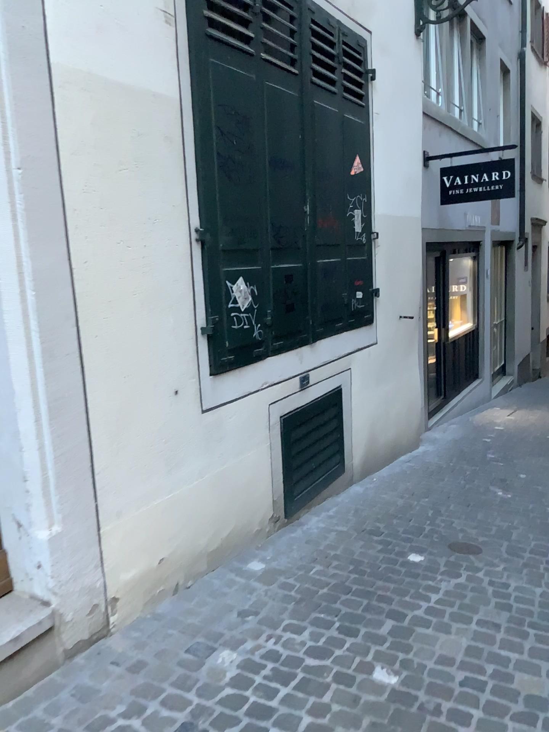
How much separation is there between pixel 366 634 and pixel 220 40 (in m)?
2.69

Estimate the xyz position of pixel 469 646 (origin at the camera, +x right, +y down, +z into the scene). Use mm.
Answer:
(763, 1125, 2391)

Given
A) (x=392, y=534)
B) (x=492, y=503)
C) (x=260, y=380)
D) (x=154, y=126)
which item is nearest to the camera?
(x=154, y=126)

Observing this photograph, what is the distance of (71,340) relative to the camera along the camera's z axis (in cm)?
217

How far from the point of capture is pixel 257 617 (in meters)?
2.55

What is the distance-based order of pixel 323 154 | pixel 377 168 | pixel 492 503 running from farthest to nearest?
1. pixel 377 168
2. pixel 492 503
3. pixel 323 154

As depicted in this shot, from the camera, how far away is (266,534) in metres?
3.44

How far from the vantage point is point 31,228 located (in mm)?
2020

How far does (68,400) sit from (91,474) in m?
0.31

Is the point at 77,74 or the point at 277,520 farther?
the point at 277,520

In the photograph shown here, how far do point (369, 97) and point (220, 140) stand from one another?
204 centimetres

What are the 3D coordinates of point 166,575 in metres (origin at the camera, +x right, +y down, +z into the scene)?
(-0.47, 0.94, 2.66)

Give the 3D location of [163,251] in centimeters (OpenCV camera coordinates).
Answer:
(-46, -45, 258)

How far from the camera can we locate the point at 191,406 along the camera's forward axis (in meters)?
2.80

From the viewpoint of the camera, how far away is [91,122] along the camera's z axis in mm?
2203

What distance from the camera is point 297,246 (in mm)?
3555

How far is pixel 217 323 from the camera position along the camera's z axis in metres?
2.93

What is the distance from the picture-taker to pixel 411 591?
111 inches

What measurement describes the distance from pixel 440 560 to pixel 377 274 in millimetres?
2244

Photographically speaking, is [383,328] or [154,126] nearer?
[154,126]

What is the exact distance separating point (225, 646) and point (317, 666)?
36cm

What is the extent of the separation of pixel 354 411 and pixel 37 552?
8.92 ft
